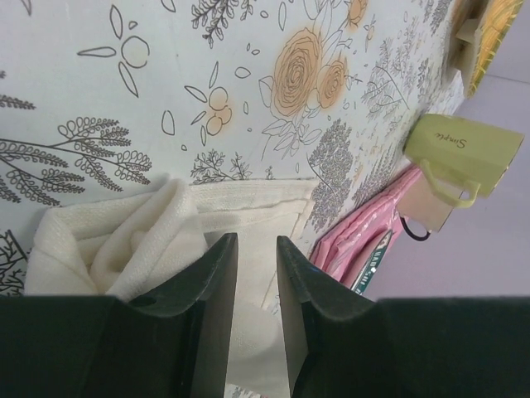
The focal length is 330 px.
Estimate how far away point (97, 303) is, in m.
0.033
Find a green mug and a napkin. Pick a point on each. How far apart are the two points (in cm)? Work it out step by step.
Green mug: at (460, 152), depth ≈ 37.6 cm
Napkin: at (125, 240), depth ≈ 10.3 cm
Gap in the image plane ≈ 28.6 cm
Depth gap = 37.6 - 10.3 = 27.3 cm
Total distance = sqrt(gap in the image plane^2 + depth gap^2) = sqrt(28.6^2 + 27.3^2) = 39.5 cm
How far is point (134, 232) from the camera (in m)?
0.105
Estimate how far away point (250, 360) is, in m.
0.184
